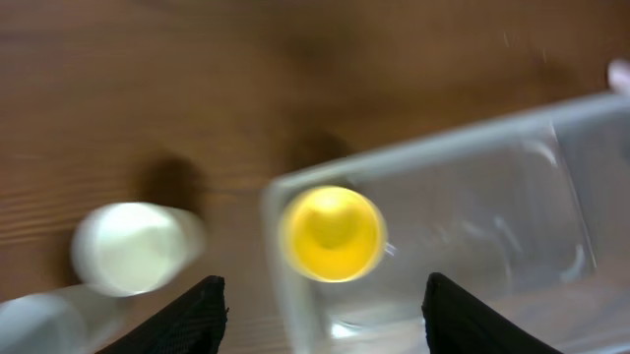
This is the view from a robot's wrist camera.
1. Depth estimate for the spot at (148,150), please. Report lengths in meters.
Roughly 0.353 m.
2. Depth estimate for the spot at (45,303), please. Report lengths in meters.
Roughly 0.265 m.
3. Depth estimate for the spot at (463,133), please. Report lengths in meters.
Roughly 0.344 m.
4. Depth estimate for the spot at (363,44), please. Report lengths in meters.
Roughly 0.354 m.
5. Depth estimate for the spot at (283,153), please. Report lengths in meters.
Roughly 0.349 m.
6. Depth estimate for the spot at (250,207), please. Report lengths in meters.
Roughly 0.346 m.
